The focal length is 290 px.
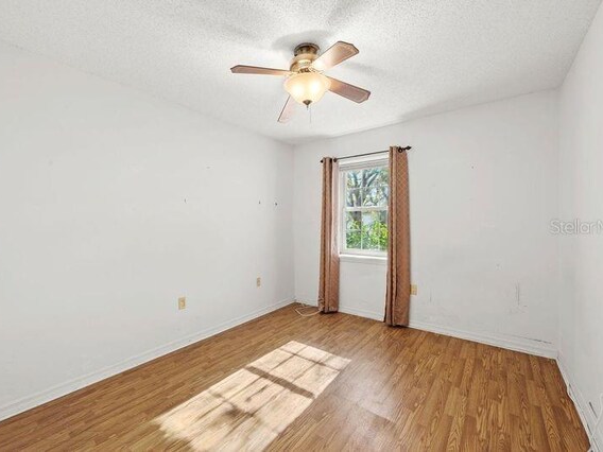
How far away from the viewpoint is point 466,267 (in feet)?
10.2

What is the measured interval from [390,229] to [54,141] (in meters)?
3.26

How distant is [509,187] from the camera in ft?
9.47

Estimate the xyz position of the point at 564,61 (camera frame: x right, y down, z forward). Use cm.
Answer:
(193, -122, 219)

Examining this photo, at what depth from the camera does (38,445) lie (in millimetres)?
1579

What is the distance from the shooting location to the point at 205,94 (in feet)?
8.64

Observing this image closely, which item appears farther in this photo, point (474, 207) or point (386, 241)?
point (386, 241)

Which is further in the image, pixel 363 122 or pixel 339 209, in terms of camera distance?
pixel 339 209

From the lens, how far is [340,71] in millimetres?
2280

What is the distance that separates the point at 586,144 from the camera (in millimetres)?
1900

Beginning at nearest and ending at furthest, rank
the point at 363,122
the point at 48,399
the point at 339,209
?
1. the point at 48,399
2. the point at 363,122
3. the point at 339,209

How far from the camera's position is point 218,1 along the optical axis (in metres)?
1.53

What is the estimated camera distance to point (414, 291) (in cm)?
342

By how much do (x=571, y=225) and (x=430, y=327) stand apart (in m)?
1.66

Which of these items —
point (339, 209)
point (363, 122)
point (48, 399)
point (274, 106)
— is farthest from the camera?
point (339, 209)

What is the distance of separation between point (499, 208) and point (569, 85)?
1.12 meters

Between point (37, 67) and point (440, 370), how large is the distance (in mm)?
3851

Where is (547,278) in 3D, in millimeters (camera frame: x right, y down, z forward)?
(2249, 483, 2724)

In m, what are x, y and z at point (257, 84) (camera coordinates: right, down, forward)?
(-0.38, -1.21, 2.44)

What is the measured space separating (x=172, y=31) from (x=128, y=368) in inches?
104

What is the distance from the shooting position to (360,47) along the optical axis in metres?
1.97

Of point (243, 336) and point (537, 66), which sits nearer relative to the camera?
point (537, 66)

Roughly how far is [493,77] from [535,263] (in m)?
1.73
